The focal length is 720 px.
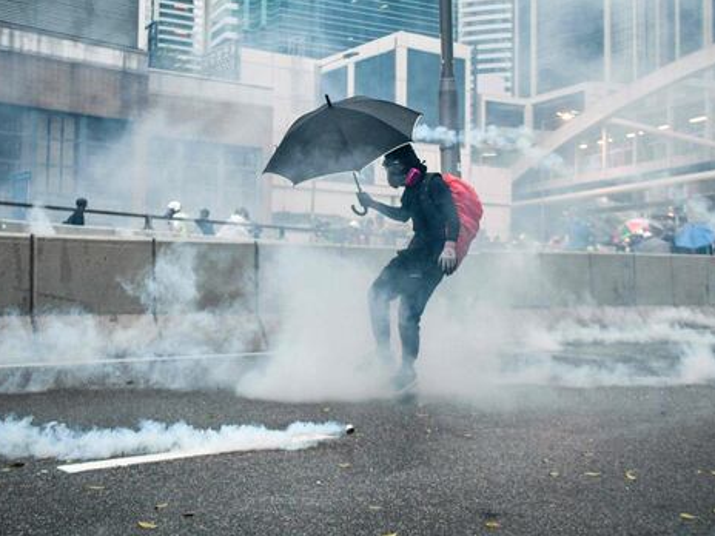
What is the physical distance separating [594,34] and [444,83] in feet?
66.8

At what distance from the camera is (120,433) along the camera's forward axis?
397 centimetres

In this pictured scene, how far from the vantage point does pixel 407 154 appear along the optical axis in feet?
18.7

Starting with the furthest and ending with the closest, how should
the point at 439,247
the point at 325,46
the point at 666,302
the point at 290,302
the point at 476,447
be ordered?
the point at 325,46
the point at 666,302
the point at 290,302
the point at 439,247
the point at 476,447

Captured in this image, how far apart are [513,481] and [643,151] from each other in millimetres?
78522

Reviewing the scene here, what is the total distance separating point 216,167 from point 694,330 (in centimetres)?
2135

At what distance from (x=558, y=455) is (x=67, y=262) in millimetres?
4425

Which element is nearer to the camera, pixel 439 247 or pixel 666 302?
pixel 439 247

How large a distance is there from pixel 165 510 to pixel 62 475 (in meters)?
0.74

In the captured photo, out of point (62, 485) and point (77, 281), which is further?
point (77, 281)

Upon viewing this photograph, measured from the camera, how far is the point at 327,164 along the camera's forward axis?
19.0ft

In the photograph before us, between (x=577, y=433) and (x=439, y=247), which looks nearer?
(x=577, y=433)

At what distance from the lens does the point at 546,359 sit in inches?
309

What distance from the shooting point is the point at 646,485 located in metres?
3.39

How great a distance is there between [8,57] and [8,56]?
53mm

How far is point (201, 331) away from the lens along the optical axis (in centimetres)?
683

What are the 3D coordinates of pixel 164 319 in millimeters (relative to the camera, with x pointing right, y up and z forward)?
(-1817, -485, 6656)

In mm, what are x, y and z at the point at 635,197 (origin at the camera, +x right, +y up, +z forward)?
(26853, 6762, 71018)

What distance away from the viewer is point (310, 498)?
3048mm

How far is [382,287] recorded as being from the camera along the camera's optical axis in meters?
5.92

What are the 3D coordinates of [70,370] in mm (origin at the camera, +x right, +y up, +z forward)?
(-2312, -823, 5667)

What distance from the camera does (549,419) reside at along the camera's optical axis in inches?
191

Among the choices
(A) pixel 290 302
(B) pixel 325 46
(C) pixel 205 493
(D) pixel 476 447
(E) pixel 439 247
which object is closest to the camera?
(C) pixel 205 493
